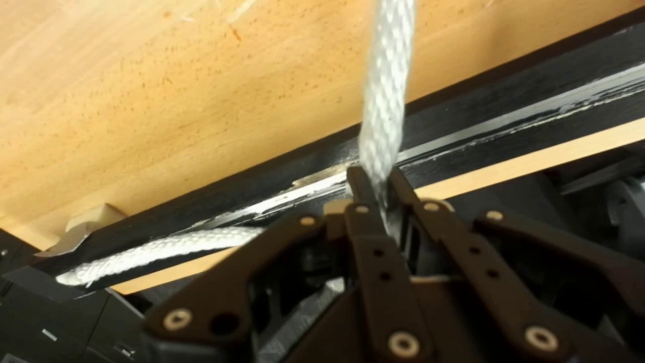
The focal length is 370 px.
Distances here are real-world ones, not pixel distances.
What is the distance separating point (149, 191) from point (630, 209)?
1229mm

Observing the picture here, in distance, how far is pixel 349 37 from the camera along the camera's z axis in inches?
9.80

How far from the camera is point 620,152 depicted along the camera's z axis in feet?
4.14

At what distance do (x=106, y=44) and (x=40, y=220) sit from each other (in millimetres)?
260

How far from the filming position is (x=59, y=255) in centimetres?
34.9

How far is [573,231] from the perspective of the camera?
48.17 inches

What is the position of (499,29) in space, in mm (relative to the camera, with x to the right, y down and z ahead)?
(115, -101, 242)

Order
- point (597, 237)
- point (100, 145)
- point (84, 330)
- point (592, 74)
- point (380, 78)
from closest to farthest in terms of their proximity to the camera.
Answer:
point (380, 78), point (592, 74), point (100, 145), point (597, 237), point (84, 330)

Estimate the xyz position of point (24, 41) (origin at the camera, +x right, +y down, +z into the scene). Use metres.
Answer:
(-0.209, -0.100, 0.259)

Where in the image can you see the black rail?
(473, 108)

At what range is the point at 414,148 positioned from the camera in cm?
24.2

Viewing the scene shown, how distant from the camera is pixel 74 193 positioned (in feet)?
1.23

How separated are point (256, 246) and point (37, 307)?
2.04 m

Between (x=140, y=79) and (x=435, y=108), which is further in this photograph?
(x=140, y=79)

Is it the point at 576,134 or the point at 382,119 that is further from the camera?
the point at 576,134

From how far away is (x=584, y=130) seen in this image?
0.745ft

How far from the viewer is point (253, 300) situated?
0.306 ft

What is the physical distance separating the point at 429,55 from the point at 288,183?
134 mm
